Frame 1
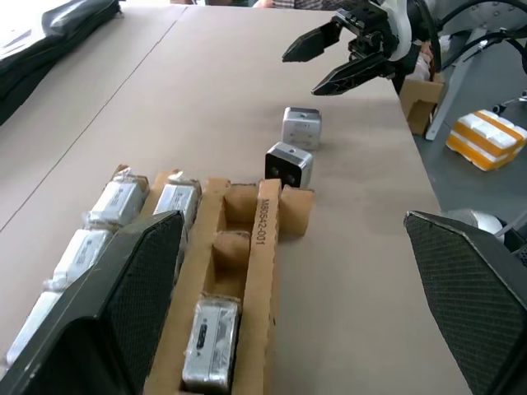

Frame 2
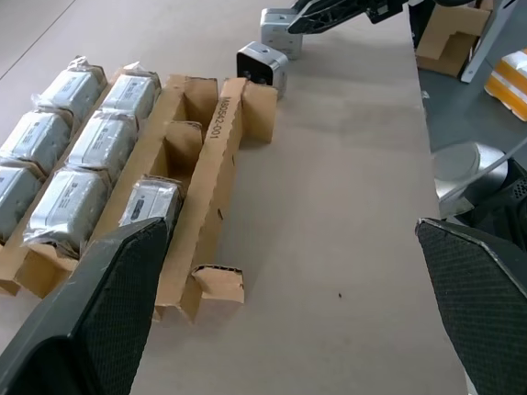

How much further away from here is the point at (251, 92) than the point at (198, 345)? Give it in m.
0.070 metres

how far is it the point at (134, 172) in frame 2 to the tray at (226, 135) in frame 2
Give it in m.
0.062 metres

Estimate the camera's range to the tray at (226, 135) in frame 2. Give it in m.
0.237 metres

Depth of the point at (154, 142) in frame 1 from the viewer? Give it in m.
0.357 metres

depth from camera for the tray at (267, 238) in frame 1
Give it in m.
0.223 metres

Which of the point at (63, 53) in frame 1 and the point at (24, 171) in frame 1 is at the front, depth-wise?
The point at (24, 171) in frame 1

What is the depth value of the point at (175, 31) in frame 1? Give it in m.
0.585 metres

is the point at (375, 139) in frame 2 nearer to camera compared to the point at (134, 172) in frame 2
Nope

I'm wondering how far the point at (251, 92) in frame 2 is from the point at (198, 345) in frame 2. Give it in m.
0.170 metres

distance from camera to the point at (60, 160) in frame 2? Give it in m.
0.229 metres

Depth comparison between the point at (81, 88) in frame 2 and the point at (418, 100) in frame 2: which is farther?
The point at (418, 100) in frame 2

